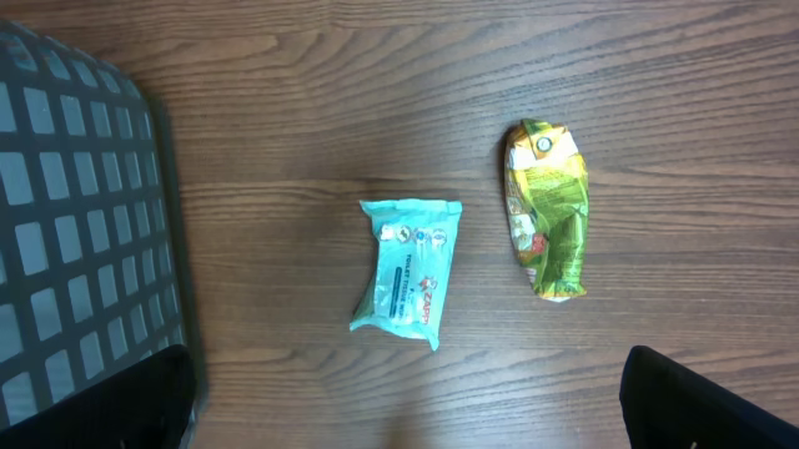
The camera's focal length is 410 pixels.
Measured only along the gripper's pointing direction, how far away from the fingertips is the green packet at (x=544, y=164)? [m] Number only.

0.209

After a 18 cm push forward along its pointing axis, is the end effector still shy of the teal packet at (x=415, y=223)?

yes

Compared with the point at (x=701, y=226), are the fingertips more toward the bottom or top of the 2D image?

bottom

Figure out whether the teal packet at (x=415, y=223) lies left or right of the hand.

right

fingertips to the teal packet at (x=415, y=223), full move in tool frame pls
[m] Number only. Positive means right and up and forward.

0.012, -0.075, 0.234

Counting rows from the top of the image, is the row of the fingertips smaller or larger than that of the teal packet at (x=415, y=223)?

larger

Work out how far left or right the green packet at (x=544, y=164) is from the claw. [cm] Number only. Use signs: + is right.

10.3

